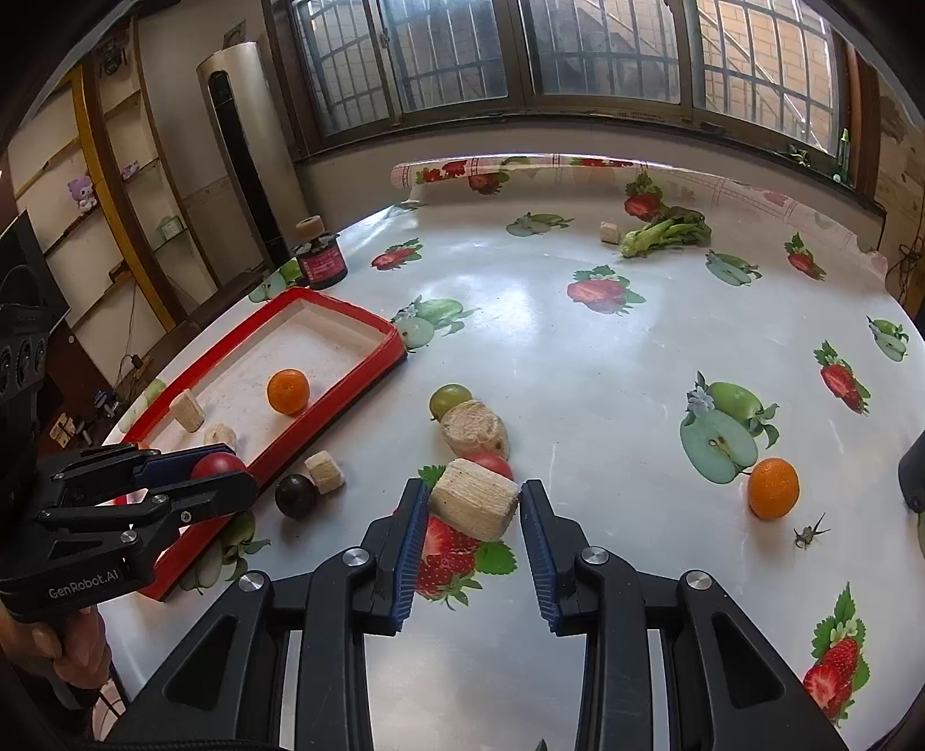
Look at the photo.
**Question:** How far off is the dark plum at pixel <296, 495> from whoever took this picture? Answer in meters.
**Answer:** 0.190 m

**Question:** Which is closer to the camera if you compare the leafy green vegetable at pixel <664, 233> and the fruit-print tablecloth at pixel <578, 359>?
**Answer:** The fruit-print tablecloth

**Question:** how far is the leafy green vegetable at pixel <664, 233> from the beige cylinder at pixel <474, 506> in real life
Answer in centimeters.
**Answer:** 40.4 cm

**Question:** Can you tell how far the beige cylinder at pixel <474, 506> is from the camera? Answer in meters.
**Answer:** 0.112 m

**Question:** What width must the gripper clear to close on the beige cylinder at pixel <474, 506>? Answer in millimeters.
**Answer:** 28 mm

